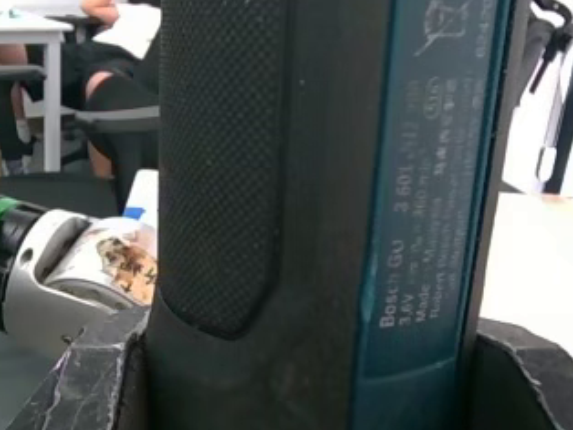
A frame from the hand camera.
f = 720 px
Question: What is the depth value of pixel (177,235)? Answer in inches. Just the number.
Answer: 2.8

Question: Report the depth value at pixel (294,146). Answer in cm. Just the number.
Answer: 6.4

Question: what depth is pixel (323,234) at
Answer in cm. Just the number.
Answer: 6.5

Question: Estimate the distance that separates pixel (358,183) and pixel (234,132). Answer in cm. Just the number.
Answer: 1.2

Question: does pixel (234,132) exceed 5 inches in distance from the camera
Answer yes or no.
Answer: No.

